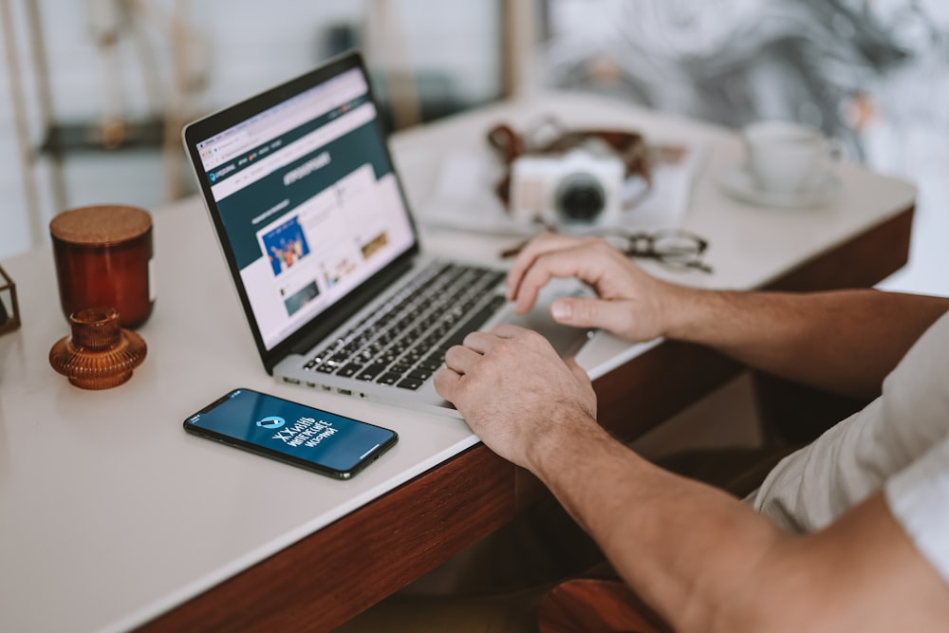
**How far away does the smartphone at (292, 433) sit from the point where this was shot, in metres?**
roughly 1.069 m

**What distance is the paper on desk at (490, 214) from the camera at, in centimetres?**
roughly 145.1 cm

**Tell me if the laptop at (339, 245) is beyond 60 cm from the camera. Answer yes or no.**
yes

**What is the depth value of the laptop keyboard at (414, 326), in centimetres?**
roughly 120.3 cm

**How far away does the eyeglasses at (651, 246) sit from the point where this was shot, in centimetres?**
roughly 136.0 cm

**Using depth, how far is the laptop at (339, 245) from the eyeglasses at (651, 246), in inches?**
roughly 12.1 in

